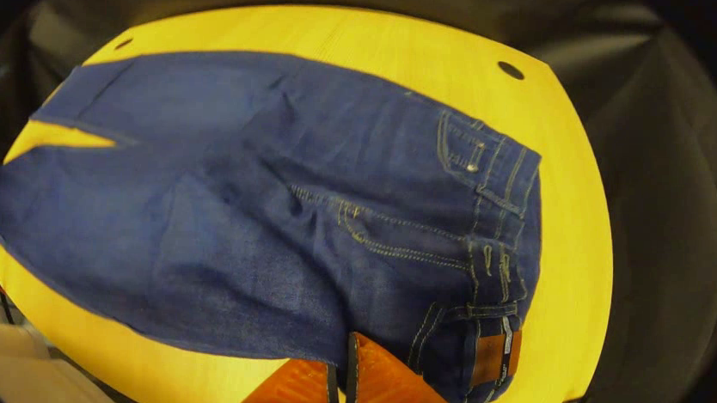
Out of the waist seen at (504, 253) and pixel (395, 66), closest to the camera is the waist seen at (504, 253).
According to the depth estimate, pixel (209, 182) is 0.206 m from the camera.
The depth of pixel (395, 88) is 0.284 m.
